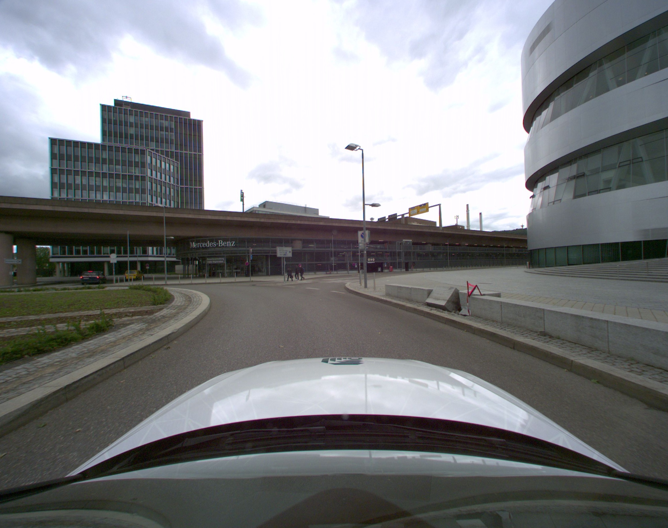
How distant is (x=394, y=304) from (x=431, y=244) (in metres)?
73.1

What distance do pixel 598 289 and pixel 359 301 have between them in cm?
1116

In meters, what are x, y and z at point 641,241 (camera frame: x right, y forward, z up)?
(42.86, 35.37, 2.89)

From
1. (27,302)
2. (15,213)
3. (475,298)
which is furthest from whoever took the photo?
(15,213)

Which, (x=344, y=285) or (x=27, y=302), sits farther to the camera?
(x=344, y=285)

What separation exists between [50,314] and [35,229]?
1900 inches

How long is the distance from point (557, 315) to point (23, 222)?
59828 mm

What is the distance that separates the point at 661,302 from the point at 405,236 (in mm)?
62352

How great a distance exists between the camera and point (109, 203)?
3752cm

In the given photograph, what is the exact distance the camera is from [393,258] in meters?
59.7

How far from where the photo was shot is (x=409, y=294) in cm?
972

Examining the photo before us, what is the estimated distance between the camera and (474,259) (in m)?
75.1

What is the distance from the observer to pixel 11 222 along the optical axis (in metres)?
36.1

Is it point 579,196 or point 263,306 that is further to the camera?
point 579,196

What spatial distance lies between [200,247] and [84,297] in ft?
122

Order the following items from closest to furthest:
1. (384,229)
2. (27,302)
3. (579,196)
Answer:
(27,302), (579,196), (384,229)

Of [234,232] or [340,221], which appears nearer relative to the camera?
[234,232]

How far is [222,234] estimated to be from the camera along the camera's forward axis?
4760cm

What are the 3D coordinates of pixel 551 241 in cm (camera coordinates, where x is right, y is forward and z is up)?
(3946, 4634, 391)

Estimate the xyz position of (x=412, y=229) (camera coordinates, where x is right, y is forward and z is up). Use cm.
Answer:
(1912, 6453, 851)

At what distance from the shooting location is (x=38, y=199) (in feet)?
113

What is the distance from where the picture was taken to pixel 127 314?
22.8ft

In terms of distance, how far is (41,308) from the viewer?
8.00 meters
